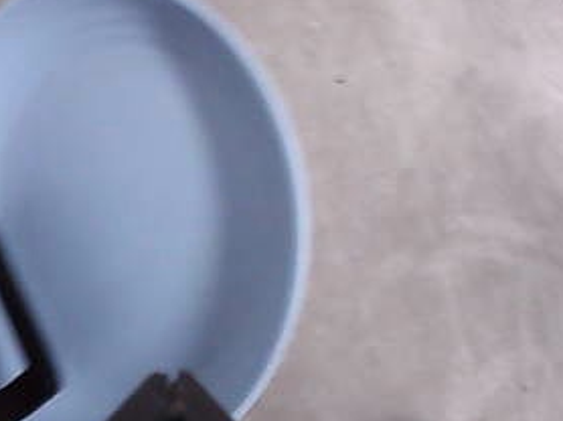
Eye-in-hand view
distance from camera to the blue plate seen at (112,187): 391 mm
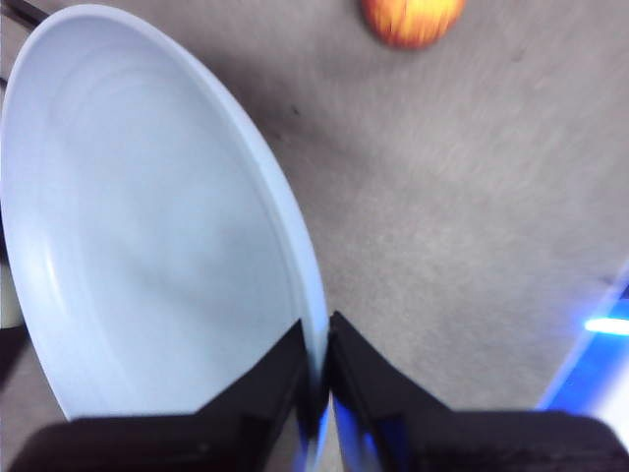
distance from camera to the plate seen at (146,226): 198 mm
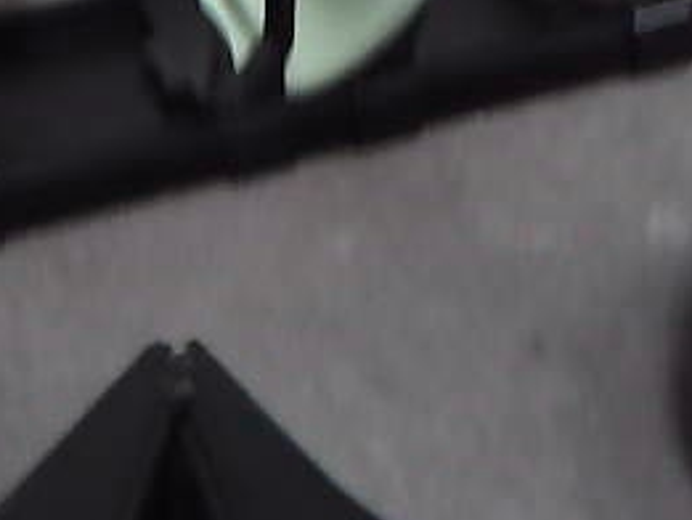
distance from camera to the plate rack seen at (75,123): 410 mm
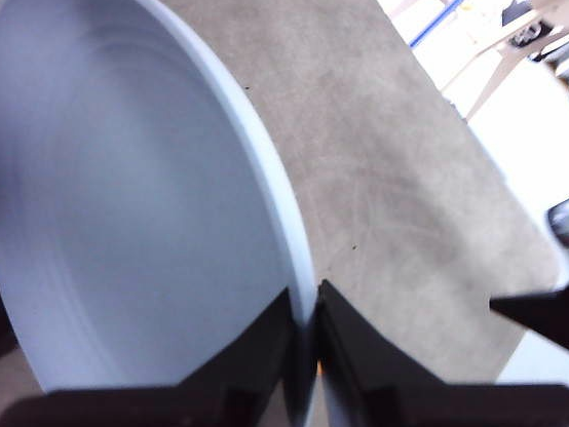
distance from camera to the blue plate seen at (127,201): 194 mm
